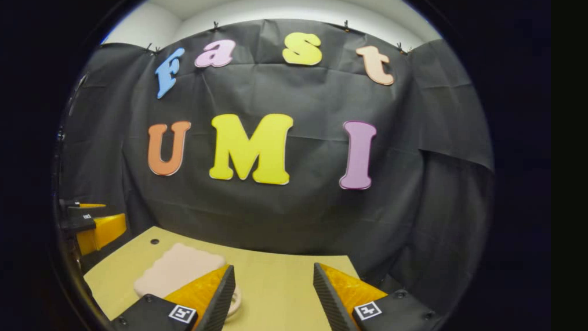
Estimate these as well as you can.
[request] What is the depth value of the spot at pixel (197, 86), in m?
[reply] 0.785 m, roughly.
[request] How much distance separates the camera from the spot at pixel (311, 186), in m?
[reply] Close to 0.775 m.
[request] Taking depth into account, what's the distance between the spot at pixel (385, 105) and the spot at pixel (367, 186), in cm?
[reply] About 43.3 cm, straight-line.
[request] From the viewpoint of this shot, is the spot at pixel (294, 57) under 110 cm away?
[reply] yes
